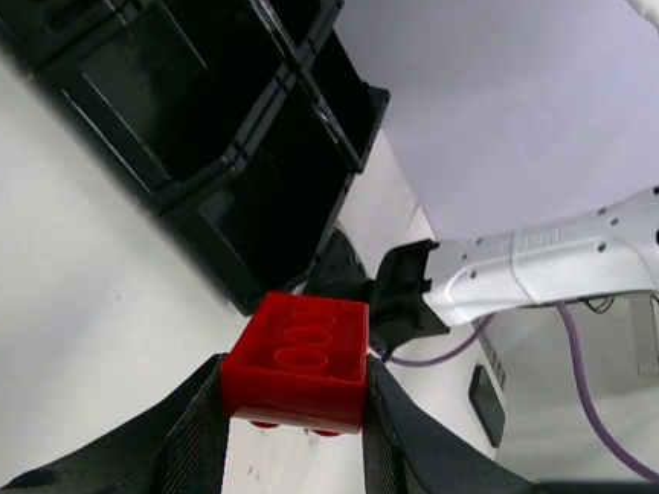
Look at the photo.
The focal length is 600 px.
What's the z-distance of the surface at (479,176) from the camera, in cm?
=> Approx. 80.5 centimetres.
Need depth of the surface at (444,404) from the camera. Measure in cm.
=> Approx. 87.2 centimetres.
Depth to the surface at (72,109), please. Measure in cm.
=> Approx. 38.5 centimetres.
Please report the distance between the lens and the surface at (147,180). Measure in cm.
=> Approx. 42.1 centimetres.
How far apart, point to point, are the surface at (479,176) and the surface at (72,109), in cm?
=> Approx. 55.5 centimetres.
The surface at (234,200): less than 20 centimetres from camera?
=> Nope.
